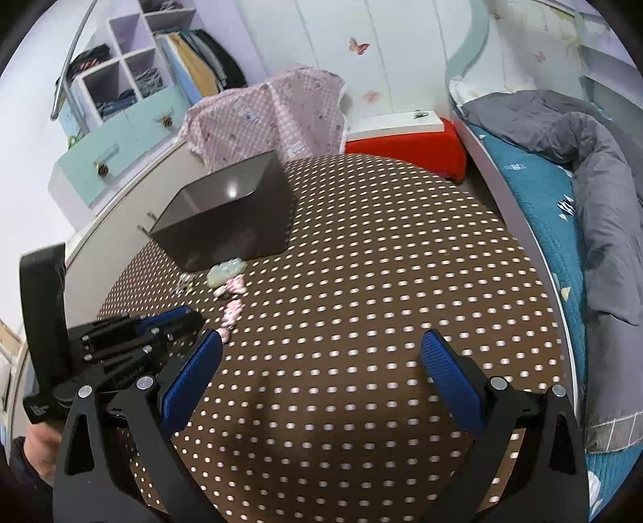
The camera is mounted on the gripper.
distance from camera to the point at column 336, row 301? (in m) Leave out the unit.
0.178

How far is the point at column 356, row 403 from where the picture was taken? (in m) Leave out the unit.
0.125

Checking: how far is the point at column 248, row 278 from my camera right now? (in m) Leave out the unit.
0.223

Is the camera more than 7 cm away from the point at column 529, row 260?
Yep

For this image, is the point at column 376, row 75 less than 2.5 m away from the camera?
Yep

